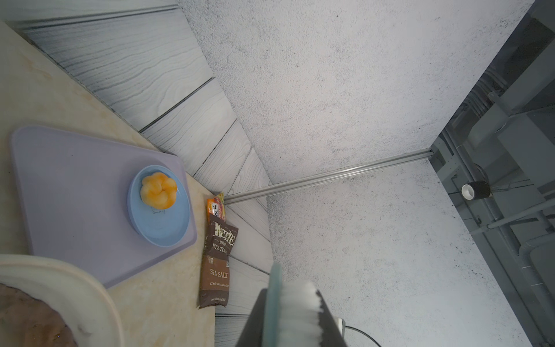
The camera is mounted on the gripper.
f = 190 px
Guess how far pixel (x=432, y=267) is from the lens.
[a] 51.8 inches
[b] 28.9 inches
[b] 28.9 inches
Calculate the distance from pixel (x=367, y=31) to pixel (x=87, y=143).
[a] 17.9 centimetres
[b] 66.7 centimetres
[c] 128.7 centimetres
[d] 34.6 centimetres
[b] 66.7 centimetres
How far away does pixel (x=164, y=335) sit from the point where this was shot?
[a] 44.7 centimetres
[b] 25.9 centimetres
[a] 44.7 centimetres
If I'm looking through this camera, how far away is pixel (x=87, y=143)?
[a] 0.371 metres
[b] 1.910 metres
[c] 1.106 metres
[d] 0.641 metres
[a] 0.371 metres
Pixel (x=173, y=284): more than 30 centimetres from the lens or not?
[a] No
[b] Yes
[b] Yes
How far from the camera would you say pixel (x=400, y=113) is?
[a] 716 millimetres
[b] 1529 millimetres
[a] 716 millimetres
